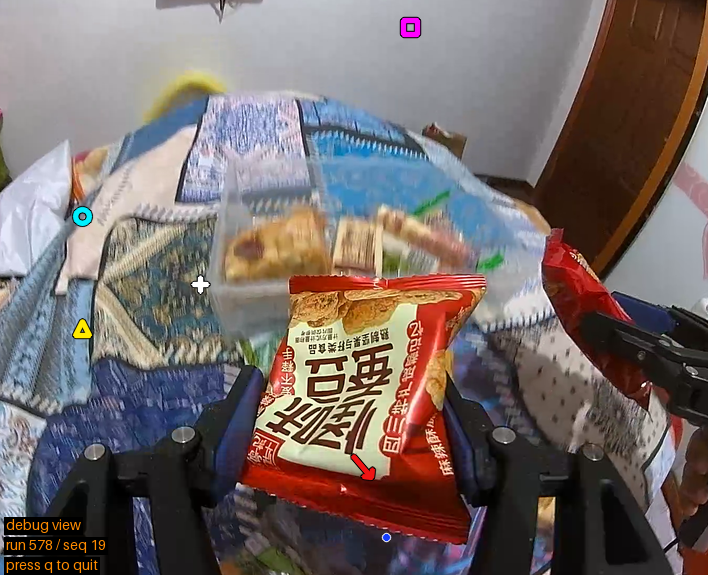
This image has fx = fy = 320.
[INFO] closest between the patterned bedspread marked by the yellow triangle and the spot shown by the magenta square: patterned bedspread marked by the yellow triangle
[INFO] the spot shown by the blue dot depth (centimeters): 14.5
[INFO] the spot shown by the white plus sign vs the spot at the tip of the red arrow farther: spot shown by the white plus sign
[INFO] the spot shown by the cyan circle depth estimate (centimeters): 33.0
